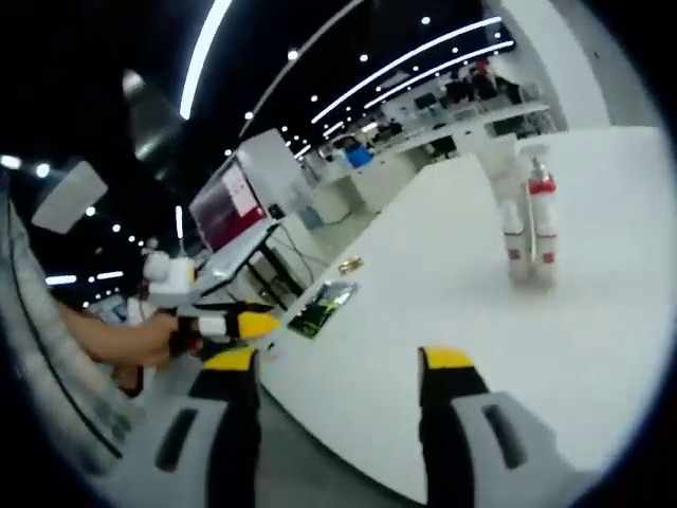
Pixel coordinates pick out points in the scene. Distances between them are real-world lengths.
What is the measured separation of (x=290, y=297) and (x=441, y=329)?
6.681 feet

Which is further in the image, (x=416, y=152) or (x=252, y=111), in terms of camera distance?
(x=252, y=111)

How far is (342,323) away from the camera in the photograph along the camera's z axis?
378 millimetres

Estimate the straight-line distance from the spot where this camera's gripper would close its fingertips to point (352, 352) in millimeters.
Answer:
200

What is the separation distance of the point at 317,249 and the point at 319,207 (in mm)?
1751

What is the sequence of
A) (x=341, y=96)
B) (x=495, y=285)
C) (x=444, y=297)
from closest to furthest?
(x=495, y=285) < (x=444, y=297) < (x=341, y=96)

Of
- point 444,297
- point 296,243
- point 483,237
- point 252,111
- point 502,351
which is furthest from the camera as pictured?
point 252,111

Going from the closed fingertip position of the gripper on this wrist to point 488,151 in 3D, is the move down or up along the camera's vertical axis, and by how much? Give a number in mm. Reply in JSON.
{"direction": "up", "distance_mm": 172}

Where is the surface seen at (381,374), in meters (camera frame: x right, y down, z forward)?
(0.053, 0.154, 0.246)

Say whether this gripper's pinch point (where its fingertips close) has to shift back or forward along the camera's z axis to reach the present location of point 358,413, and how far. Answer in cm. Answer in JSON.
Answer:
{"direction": "forward", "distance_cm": 8.2}

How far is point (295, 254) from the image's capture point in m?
2.053

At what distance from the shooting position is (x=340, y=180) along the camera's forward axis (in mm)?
3748

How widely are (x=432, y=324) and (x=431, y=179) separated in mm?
712

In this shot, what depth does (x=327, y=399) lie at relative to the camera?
0.811 feet

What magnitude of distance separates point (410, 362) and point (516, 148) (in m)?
0.284

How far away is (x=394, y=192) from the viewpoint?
9.027 feet

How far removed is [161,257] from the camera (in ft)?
0.713

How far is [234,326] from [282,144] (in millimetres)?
4891

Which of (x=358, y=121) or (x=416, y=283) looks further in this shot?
(x=358, y=121)

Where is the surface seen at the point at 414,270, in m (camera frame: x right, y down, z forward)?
(0.140, 0.034, 0.395)

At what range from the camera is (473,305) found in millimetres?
252

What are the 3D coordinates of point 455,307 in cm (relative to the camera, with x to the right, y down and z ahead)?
(16.1, 7.7, 26.9)

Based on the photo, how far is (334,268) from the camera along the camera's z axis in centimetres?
59.5

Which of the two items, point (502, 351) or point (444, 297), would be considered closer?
point (502, 351)

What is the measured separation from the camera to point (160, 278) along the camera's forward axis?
0.211 metres

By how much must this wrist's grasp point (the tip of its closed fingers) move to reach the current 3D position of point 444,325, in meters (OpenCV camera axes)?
(0.127, 0.041, 0.128)

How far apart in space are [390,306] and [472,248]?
18.1cm
